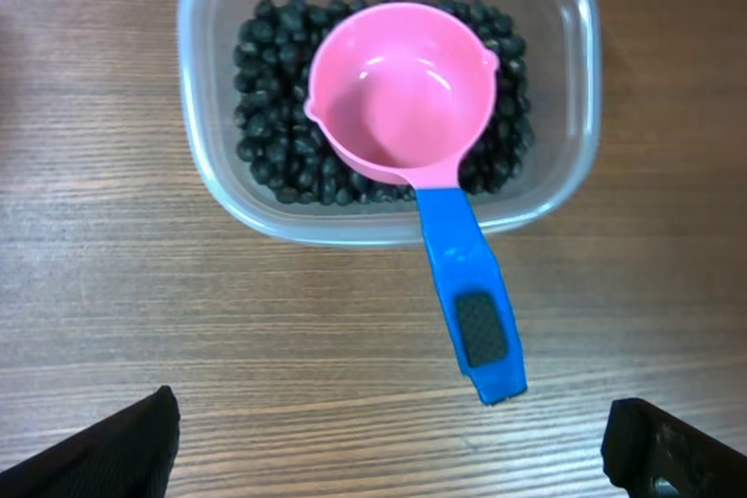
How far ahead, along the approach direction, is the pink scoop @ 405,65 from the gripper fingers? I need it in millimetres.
143 millimeters
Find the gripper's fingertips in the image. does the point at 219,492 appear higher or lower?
lower
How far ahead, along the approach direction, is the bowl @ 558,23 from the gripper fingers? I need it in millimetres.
139 millimeters
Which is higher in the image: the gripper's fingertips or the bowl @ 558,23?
the bowl @ 558,23
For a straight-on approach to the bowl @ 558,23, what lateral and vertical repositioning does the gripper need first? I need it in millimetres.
66 millimeters to the right and 80 millimeters up
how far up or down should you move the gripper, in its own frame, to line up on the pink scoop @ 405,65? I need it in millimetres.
63 millimeters up
